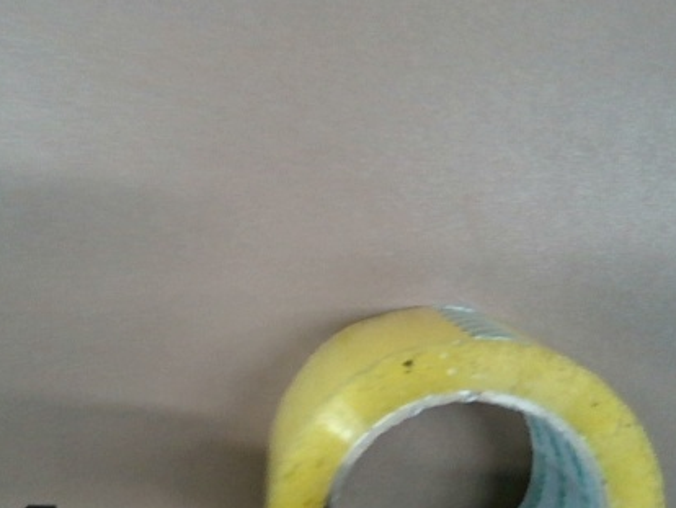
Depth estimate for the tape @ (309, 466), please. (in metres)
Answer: The range from the camera to the tape @ (309, 466) is 0.154m.
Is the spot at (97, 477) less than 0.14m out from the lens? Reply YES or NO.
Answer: NO
